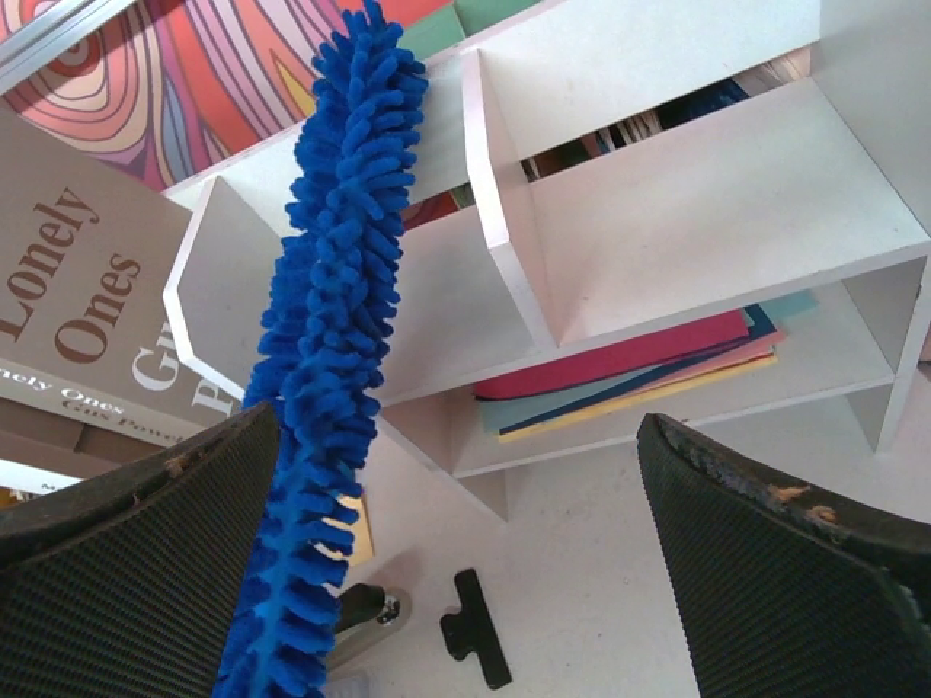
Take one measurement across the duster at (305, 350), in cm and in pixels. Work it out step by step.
Actual size ≈ 5.8 cm
Endpoints: (259, 342), (380, 364)
Apparent size = √((380 − 259)² + (364 − 342)²) = 123 px
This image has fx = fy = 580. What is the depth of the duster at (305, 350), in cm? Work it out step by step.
Depth = focal length × actual size / apparent size = 580 × 5.8 / 123 = 27.3 cm
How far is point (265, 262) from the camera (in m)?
0.41
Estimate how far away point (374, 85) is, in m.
0.29
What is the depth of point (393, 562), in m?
0.58
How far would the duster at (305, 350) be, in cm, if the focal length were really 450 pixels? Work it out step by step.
Depth = focal length × actual size / apparent size = 450 × 5.8 / 123 = 21.2 cm
